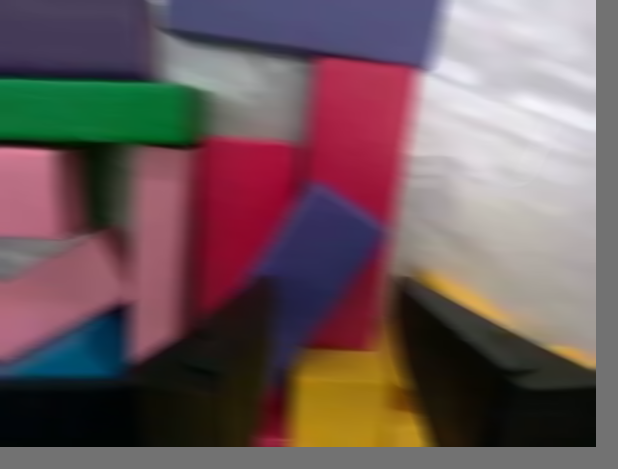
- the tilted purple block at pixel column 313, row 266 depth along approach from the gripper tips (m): 0.01
